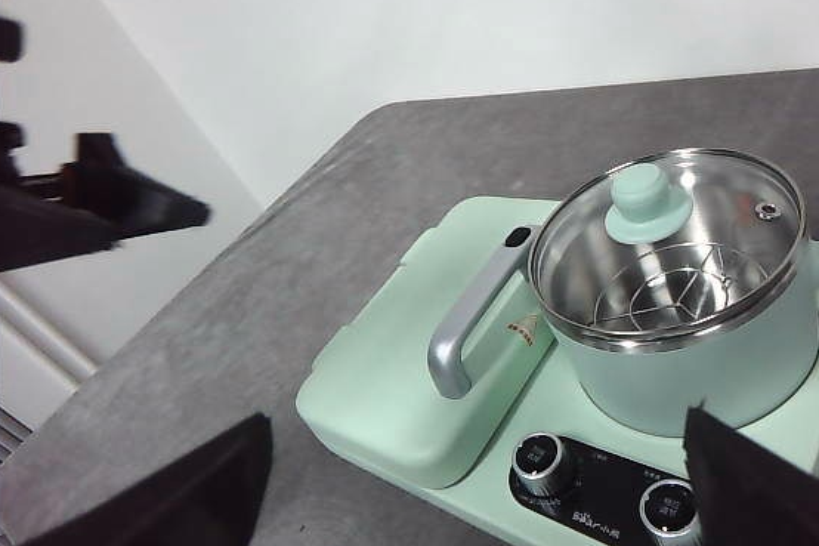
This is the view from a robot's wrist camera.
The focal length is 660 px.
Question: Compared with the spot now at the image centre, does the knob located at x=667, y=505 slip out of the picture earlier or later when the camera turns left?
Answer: earlier

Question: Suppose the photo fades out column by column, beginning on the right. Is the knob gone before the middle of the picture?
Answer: yes

